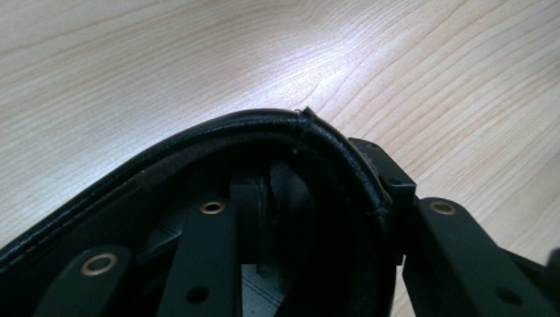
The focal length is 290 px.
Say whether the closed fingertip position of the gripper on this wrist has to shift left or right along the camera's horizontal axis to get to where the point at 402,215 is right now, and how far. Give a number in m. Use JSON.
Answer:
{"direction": "right", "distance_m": 0.024}

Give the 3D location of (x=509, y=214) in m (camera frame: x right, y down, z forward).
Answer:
(0.138, 0.034, 0.171)

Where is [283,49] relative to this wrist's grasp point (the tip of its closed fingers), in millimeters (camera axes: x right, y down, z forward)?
(-8, -63, 48)

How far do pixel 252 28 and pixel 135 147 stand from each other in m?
0.088

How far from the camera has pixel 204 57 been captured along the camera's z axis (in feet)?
0.494

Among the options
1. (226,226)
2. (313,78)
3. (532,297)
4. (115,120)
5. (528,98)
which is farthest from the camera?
(528,98)

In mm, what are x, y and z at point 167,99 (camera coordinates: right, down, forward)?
(-57, -30, 144)

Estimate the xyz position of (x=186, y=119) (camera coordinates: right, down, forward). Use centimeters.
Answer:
(-4.7, -2.0, 14.4)

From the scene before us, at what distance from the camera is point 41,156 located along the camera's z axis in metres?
0.130

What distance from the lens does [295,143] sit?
8.2 cm

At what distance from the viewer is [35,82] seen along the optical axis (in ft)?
0.439

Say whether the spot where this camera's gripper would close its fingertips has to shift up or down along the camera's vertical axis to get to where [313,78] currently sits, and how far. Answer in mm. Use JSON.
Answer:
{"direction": "up", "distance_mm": 47}

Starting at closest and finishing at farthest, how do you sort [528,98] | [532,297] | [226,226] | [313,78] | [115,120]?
[532,297] < [226,226] < [115,120] < [313,78] < [528,98]

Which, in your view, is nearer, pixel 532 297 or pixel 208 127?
pixel 532 297

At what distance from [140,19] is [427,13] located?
171mm

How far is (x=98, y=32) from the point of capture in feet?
0.467

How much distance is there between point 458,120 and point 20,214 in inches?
9.20

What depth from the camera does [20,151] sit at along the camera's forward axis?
0.129 m

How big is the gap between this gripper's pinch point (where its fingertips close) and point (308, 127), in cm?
3.4

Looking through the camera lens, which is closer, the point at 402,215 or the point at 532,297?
the point at 532,297

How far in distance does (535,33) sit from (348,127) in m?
0.158

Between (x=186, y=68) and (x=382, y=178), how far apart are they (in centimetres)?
11.5

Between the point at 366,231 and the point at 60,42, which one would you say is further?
the point at 60,42

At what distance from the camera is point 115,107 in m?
0.139

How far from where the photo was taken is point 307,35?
0.164m

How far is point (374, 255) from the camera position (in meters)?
0.078

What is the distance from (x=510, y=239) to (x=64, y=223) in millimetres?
220
